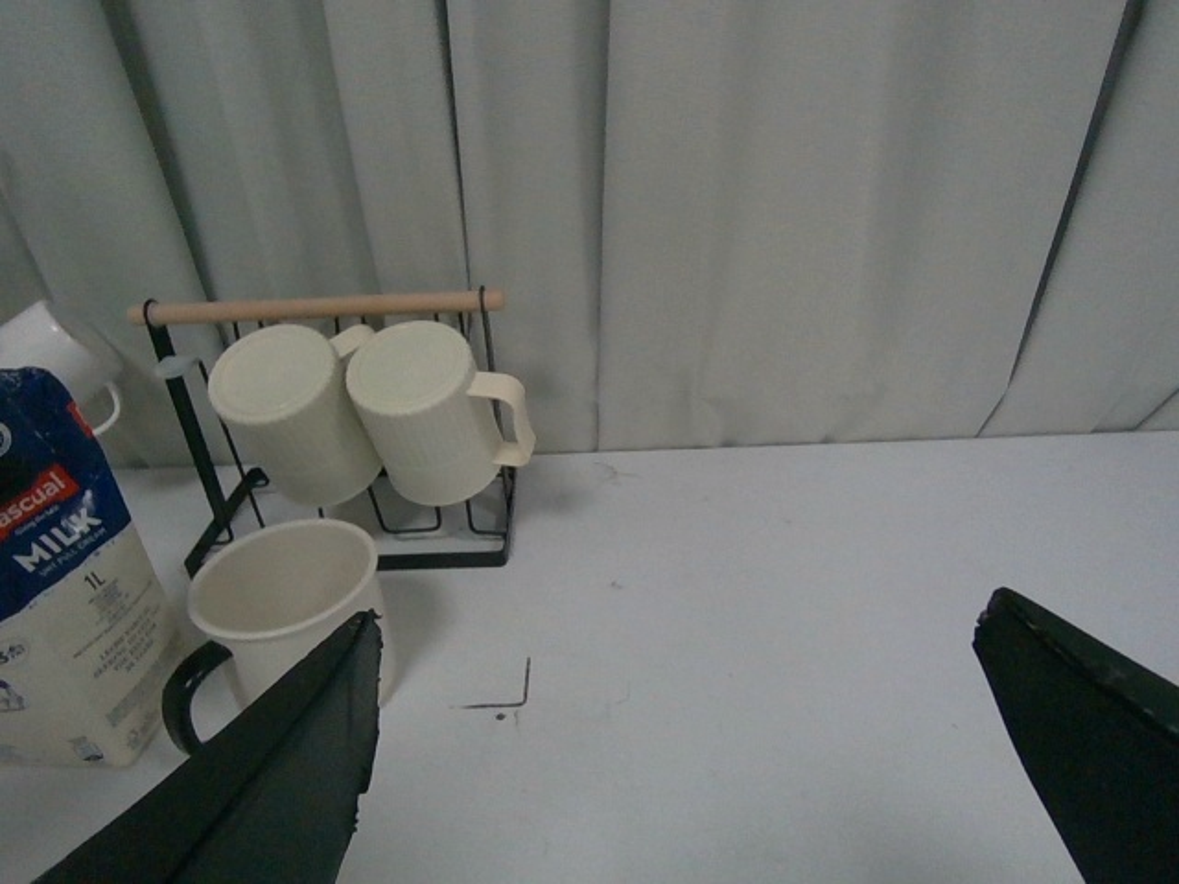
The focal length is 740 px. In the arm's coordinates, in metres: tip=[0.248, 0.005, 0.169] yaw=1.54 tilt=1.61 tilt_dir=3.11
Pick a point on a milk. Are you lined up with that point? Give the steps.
Milk: pixel (65, 590)
Going straight down, the gripper lands: below the image
Gap right in the image ≈ -0.259 m
Gap up in the image ≈ 0.192 m
Image right, in the arm's axes = (cos(yaw), sin(yaw)) = (cos(1.54), sin(1.54)) = (0.031, 1.000)
Image up, in the arm's axes = (-sin(yaw), cos(yaw)) = (-1.000, 0.031)
Move = gap right * image right + gap up * image up = -0.259 * (0.031, 1.000) + 0.192 * (-1.000, 0.031) = (-0.200, -0.253) m
New position = tip + move = (0.248, 0.005) + (-0.200, -0.253) = (0.048, -0.248) m
Distance to move = sqrt((-0.200)^2 + (-0.253)^2) = 0.323 m
Lined up (within 0.02 m)? 0.323 >= 0.02, so no
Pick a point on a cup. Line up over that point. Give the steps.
Cup: pixel (279, 590)
Going straight down, the gripper lands: below the image
Gap right in the image ≈ -0.196 m
Gap up in the image ≈ 0.259 m
Image right, in the arm's axes = (cos(yaw), sin(yaw)) = (cos(1.54), sin(1.54)) = (0.031, 1.000)
Image up, in the arm's axes = (-sin(yaw), cos(yaw)) = (-1.000, 0.031)
Move = gap right * image right + gap up * image up = -0.196 * (0.031, 1.000) + 0.259 * (-1.000, 0.031) = (-0.265, -0.188) m
New position = tip + move = (0.248, 0.005) + (-0.265, -0.188) = (-0.017, -0.183) m
Distance to move = sqrt((-0.265)^2 + (-0.188)^2) = 0.325 m
Already lined up (within 0.02 m)? 0.325 >= 0.02, so no
